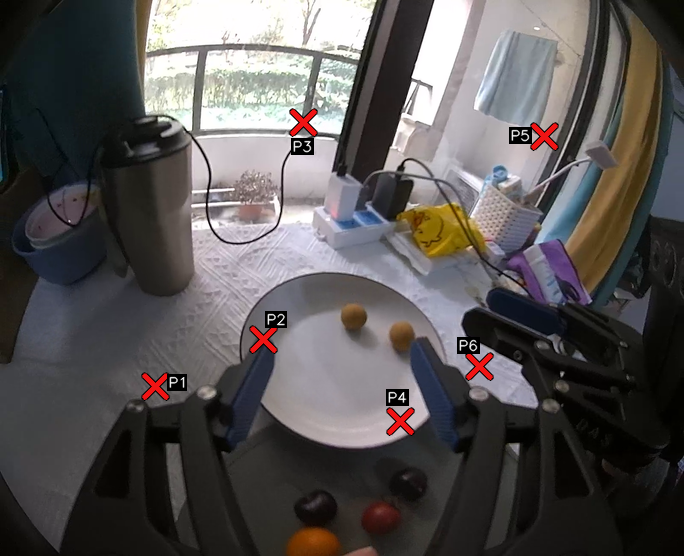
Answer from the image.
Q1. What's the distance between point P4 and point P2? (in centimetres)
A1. 13.2

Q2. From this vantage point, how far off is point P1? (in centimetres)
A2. 16.4

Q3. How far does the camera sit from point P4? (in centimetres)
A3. 17.5

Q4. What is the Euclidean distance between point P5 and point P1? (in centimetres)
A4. 173.8

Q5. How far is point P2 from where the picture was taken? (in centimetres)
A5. 11.1

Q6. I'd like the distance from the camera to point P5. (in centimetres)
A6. 95.3

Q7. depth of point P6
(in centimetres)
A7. 25.0

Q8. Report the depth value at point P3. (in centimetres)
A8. 160.4

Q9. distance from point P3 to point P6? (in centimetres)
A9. 183.9

